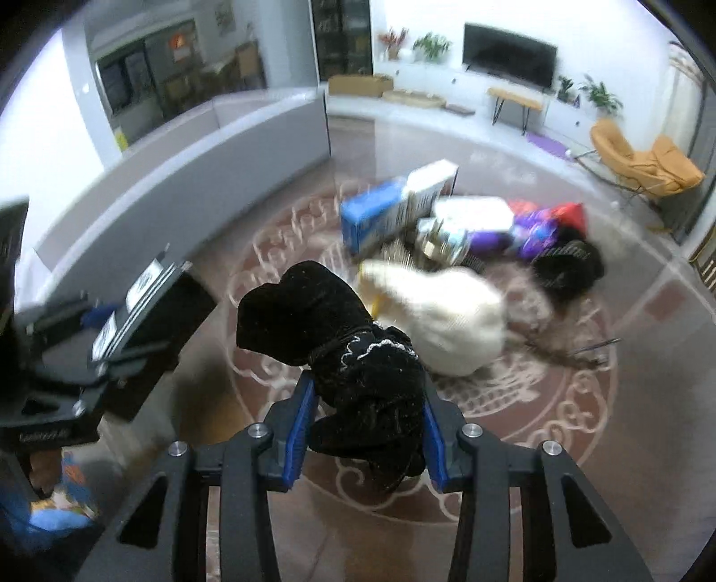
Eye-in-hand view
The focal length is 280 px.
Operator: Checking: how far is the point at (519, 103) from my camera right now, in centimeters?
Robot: around 158.1 centimeters
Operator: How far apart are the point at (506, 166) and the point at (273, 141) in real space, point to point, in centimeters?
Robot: around 32.9 centimeters
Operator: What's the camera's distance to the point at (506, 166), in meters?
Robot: around 0.338 meters
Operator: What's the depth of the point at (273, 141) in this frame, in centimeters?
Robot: around 25.8 centimeters
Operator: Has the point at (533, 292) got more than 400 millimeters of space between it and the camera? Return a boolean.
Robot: false
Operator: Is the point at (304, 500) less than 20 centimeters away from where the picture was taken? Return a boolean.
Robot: true
